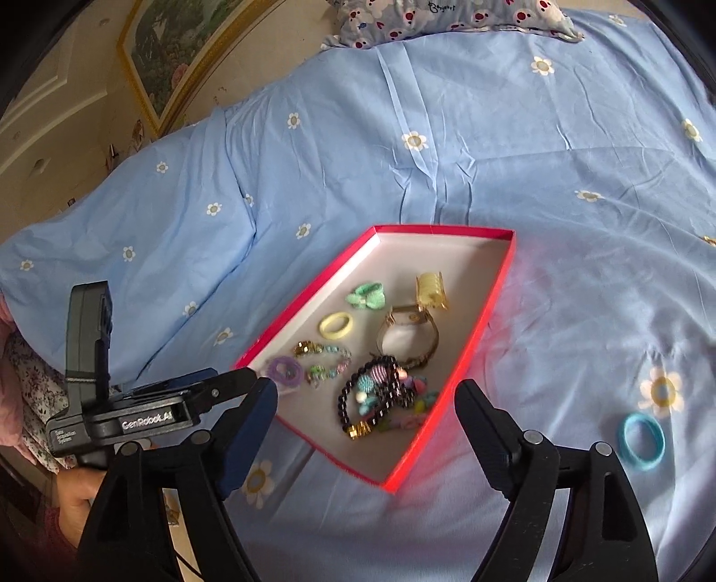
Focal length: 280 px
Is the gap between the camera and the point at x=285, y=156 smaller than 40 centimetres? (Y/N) N
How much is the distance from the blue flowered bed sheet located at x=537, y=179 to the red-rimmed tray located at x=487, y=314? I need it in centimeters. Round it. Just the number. 30
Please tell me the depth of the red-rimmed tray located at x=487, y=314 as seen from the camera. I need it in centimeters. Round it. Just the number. 22
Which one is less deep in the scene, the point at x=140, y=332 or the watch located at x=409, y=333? watch located at x=409, y=333
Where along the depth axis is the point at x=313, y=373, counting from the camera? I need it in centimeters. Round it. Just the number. 26
